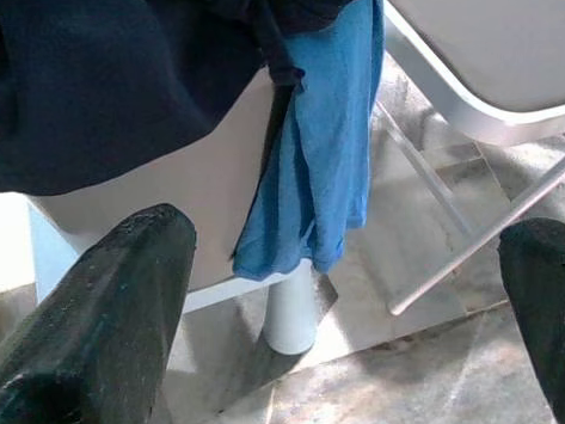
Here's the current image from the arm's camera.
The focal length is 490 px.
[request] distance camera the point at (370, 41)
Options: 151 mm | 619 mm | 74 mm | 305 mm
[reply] 305 mm
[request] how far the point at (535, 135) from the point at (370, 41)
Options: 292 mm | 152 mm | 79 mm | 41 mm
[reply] 292 mm
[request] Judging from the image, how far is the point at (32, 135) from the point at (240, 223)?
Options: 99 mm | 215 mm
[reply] 215 mm
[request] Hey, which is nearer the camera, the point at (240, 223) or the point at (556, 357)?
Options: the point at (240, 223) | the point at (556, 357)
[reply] the point at (556, 357)
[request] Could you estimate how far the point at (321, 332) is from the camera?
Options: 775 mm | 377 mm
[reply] 775 mm
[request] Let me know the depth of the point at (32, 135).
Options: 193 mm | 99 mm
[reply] 193 mm
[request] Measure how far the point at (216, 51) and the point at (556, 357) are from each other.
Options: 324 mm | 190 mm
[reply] 190 mm
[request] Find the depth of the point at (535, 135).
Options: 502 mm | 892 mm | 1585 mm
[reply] 502 mm
